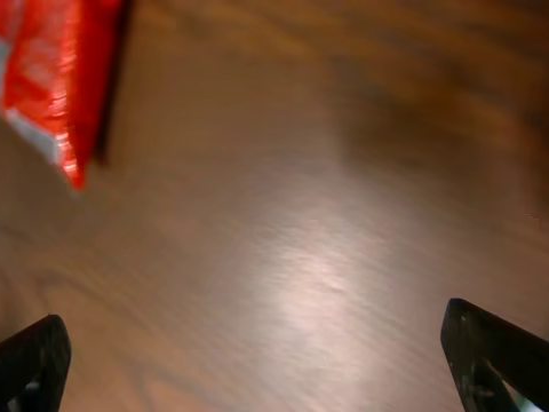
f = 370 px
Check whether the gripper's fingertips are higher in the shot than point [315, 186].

no

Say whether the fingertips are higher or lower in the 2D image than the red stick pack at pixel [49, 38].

lower

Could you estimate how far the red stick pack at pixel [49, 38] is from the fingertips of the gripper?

18.5 centimeters

